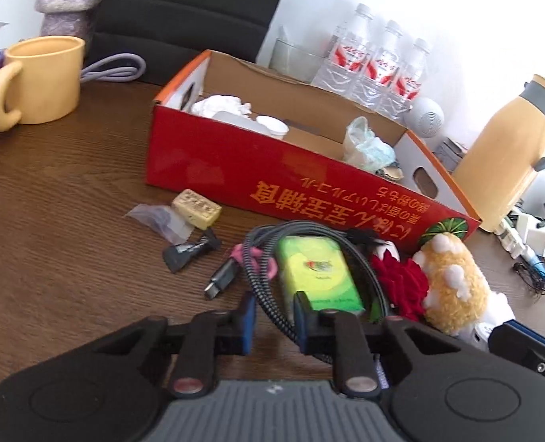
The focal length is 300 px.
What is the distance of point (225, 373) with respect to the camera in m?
0.14

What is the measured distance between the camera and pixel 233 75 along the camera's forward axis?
37.3 cm

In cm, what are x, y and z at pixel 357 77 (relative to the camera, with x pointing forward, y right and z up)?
(45.8, 14.6, 25.0)

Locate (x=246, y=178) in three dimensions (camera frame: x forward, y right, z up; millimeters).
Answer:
(223, -19, 32)

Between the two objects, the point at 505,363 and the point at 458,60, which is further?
the point at 458,60

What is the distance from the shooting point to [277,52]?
0.42 meters

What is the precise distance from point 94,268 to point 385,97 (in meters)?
0.52

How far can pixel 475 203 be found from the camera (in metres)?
0.45

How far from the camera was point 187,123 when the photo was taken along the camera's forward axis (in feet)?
0.62

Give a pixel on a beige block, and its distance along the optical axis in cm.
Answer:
[197, 206], 21.3 cm

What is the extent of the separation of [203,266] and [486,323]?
222 mm

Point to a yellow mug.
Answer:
(39, 79)

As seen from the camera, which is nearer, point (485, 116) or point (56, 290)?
point (56, 290)

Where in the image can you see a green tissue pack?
[317,274]

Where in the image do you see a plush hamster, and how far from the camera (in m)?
(452,282), 0.201 m

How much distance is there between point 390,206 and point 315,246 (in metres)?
0.09

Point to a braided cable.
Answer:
(261, 274)

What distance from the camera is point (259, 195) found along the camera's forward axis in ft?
0.77

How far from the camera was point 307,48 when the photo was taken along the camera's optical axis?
473mm

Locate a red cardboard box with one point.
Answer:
(277, 174)

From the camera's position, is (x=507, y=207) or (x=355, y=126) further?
(x=507, y=207)

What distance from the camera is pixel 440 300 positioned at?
20.8 cm

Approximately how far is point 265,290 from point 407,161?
35.9cm
